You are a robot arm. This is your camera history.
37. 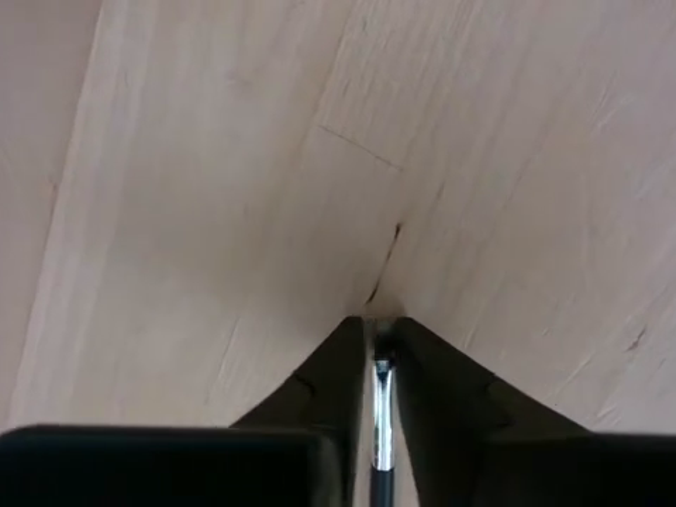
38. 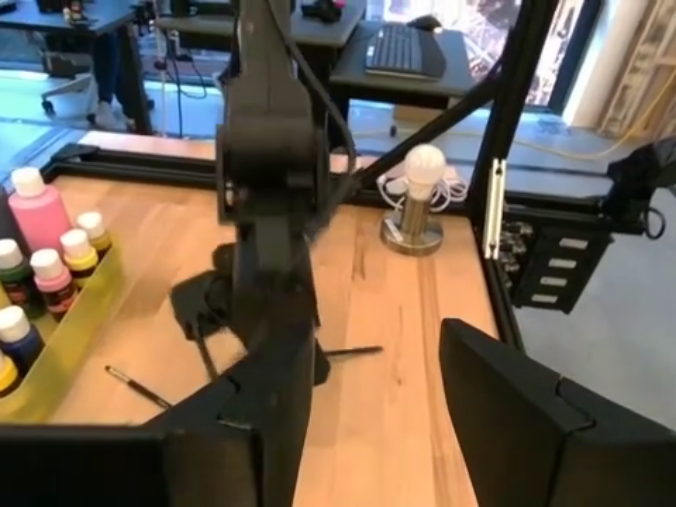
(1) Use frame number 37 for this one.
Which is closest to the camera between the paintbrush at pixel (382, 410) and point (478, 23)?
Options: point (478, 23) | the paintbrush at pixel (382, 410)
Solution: point (478, 23)
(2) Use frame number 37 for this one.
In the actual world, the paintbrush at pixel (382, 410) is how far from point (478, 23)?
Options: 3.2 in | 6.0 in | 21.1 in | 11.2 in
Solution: 3.2 in
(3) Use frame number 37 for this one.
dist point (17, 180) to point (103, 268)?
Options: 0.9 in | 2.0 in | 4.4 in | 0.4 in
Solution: 0.9 in
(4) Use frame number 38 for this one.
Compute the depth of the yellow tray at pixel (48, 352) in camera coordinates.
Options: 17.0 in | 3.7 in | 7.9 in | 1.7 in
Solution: 17.0 in
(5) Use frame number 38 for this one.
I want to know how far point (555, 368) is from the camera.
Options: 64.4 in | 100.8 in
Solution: 64.4 in
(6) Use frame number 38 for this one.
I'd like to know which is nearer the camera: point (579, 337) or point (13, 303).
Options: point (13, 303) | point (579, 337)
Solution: point (13, 303)
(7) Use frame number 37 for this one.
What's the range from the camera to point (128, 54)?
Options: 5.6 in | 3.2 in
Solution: 3.2 in
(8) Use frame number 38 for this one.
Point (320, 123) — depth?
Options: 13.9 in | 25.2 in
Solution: 13.9 in
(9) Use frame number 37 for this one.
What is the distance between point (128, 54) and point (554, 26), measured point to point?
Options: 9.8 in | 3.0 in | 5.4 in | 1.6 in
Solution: 3.0 in
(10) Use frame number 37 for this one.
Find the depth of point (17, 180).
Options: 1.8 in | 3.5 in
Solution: 3.5 in
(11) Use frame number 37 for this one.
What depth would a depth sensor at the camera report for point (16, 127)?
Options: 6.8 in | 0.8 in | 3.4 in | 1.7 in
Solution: 3.4 in
